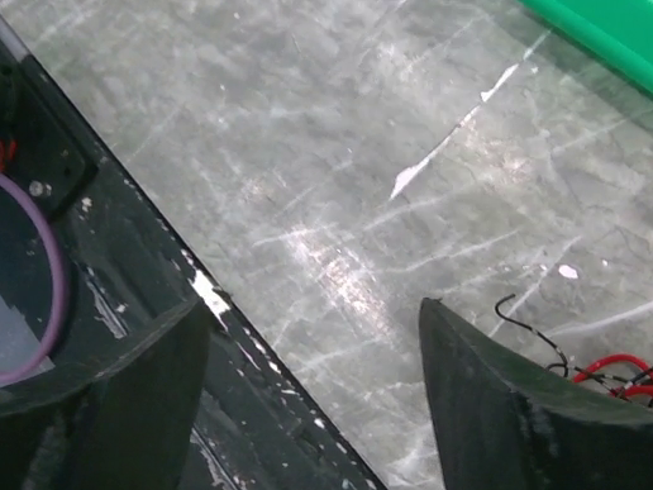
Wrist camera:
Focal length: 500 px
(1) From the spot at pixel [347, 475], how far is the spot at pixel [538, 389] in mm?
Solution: Roughly 192 mm.
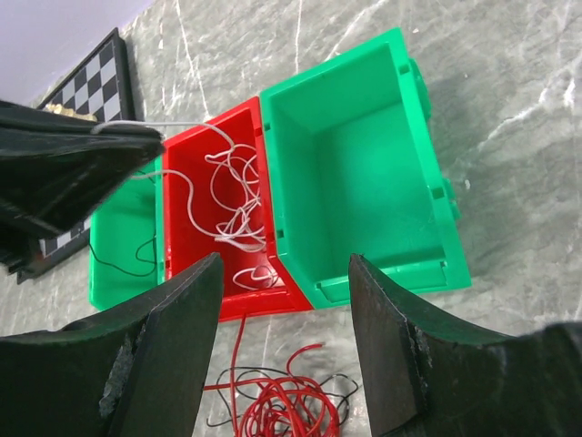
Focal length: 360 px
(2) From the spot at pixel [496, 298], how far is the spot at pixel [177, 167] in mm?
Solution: Roughly 299 mm.
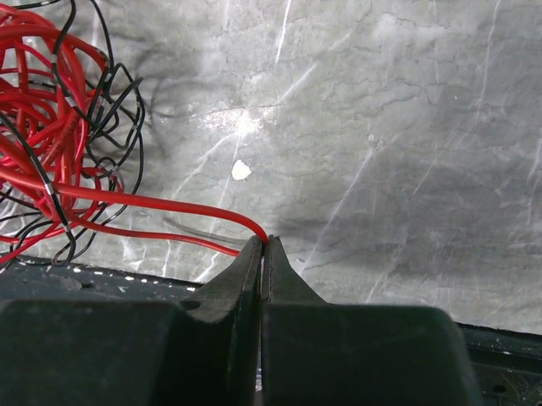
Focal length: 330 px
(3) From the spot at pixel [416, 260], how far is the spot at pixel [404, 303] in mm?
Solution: Roughly 31 mm.
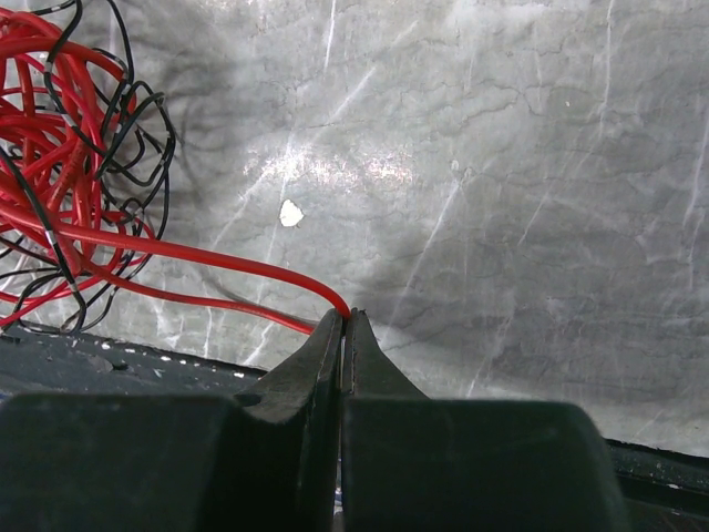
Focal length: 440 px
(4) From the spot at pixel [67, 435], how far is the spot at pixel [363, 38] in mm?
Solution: Roughly 117 mm.
